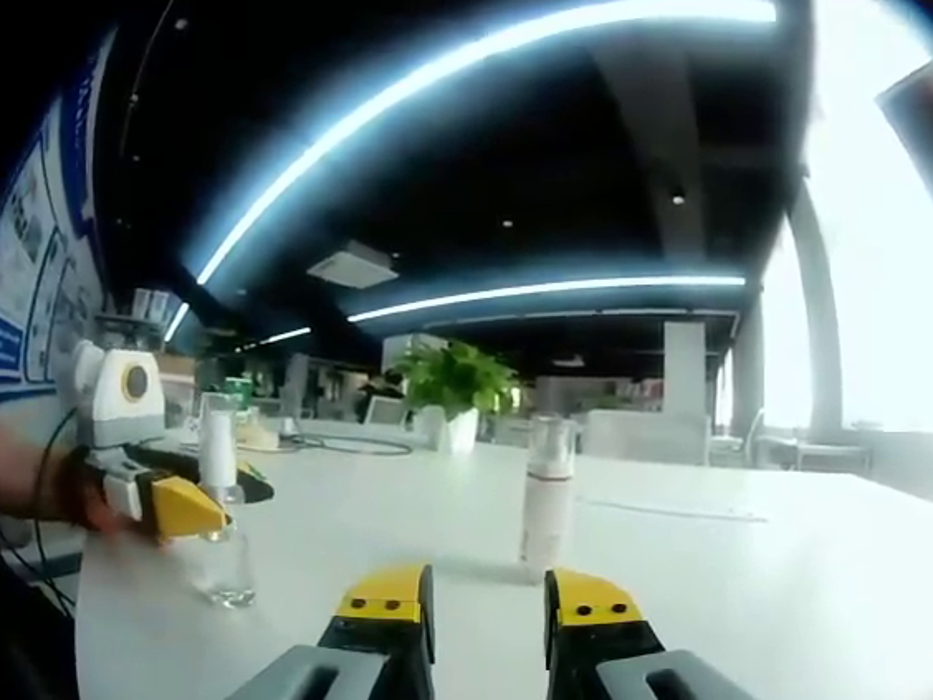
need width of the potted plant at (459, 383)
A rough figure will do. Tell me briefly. About 269 mm, judging by the image.
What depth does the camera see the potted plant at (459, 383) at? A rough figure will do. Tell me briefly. It's 924 mm away.
